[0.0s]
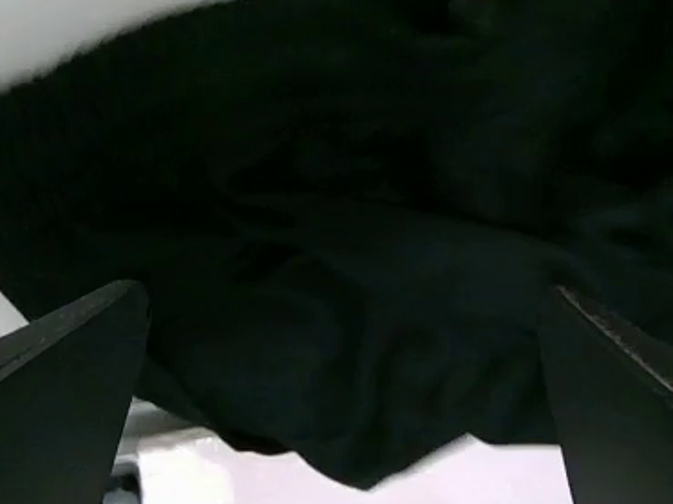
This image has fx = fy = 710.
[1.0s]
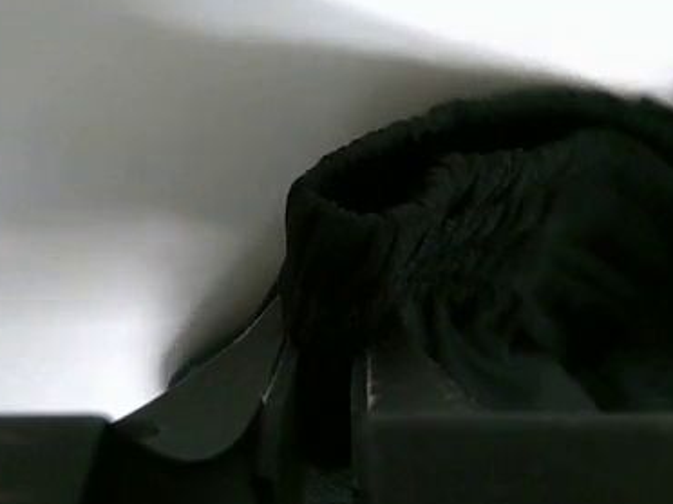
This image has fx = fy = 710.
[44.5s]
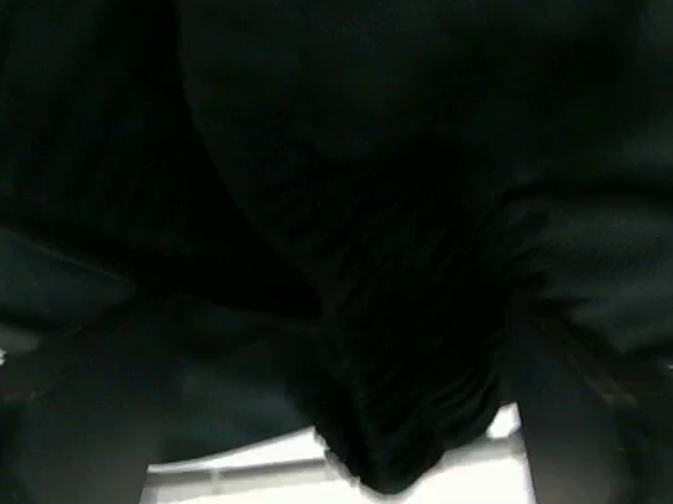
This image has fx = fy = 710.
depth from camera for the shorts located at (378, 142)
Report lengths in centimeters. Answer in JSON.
{"result_cm": 12.3}

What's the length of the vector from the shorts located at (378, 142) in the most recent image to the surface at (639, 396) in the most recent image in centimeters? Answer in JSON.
{"result_cm": 6.0}

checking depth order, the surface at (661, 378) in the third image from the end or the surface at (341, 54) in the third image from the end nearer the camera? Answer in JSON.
{"result": "surface at (661, 378) in the third image from the end"}

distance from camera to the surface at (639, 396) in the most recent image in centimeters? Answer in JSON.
{"result_cm": 8.5}

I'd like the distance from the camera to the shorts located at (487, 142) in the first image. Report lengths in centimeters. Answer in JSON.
{"result_cm": 23.0}

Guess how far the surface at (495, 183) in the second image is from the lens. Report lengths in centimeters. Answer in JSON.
{"result_cm": 14.7}

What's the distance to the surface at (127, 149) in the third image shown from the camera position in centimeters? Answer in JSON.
{"result_cm": 12.1}

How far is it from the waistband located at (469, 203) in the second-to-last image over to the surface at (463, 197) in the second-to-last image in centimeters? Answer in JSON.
{"result_cm": 0.2}

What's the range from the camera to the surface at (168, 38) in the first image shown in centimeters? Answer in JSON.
{"result_cm": 19.9}

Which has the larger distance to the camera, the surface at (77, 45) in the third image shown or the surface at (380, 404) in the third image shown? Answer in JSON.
{"result": "surface at (380, 404) in the third image shown"}

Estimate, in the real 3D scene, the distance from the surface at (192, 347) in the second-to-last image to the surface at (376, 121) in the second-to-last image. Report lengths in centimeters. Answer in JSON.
{"result_cm": 9.8}

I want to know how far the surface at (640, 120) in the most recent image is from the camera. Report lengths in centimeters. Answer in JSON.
{"result_cm": 12.7}

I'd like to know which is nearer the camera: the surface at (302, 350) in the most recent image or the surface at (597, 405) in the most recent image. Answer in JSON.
{"result": "surface at (597, 405) in the most recent image"}

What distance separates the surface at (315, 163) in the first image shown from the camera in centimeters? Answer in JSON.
{"result_cm": 23.0}

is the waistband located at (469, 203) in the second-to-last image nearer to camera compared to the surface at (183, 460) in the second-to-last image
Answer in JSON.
{"result": false}

